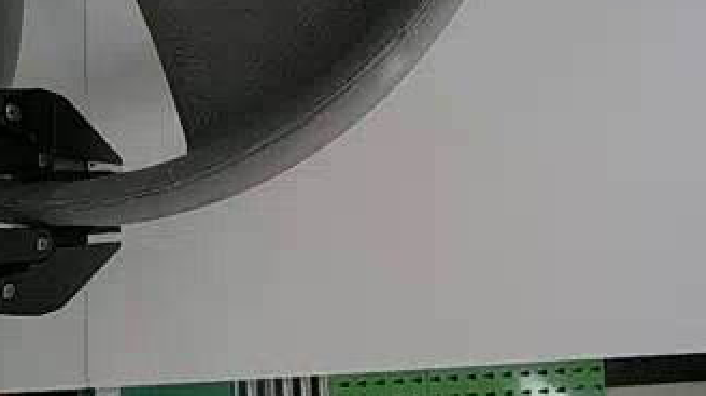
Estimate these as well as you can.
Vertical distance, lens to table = 38.8 centimeters
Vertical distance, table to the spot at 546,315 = 0.0 centimeters
